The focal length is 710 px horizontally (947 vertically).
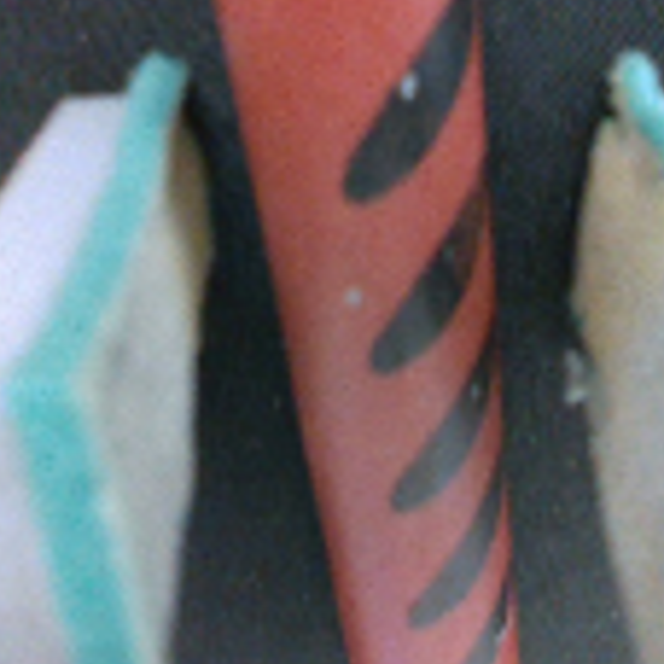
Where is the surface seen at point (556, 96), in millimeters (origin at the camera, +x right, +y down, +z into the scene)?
(24, -19, 78)

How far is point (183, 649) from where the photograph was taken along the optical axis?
0.364ft

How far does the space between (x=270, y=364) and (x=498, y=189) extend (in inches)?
1.27

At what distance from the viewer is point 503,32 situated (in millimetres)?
75

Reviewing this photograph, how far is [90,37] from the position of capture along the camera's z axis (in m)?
0.076

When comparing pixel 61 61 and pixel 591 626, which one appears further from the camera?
pixel 591 626

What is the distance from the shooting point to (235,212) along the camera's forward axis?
0.082 metres

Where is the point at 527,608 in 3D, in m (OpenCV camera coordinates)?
(0.029, 0.031, 0.106)

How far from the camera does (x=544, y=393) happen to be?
0.092 metres

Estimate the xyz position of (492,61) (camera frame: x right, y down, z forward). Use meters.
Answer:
(0.017, -0.022, 0.077)

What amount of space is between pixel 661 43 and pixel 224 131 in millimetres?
47

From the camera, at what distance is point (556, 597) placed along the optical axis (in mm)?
106

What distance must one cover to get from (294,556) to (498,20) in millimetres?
61

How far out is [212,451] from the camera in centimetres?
9.6

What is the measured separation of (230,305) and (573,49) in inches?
1.76

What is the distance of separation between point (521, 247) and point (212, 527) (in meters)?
0.051

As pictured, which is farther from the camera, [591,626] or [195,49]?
[591,626]

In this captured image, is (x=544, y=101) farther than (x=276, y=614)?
No

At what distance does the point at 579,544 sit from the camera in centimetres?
10.2

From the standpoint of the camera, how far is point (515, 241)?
0.084 metres
